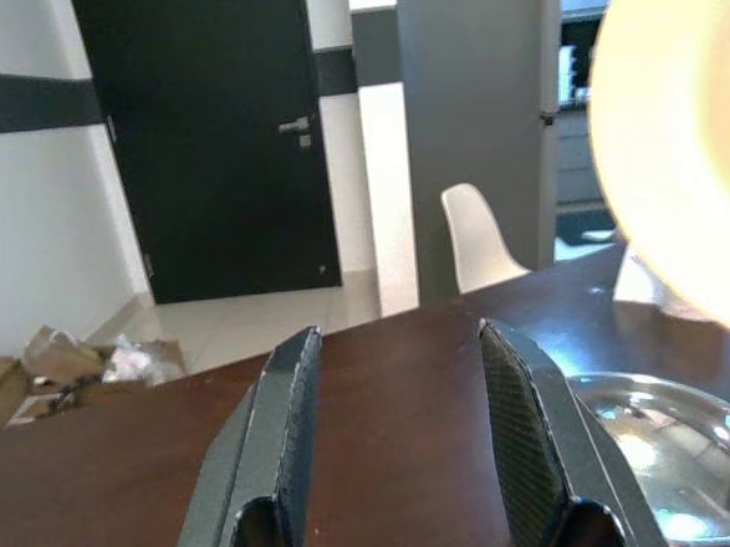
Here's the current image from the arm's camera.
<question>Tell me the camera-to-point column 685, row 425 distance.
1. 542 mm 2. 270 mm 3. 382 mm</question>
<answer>3</answer>
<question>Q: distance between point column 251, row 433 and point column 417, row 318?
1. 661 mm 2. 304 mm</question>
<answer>1</answer>
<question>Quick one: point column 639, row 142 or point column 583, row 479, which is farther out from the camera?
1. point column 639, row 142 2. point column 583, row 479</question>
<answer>1</answer>
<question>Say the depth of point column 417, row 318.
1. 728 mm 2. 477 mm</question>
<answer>1</answer>
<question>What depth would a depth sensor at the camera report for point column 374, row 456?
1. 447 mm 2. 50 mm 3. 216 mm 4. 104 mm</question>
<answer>1</answer>
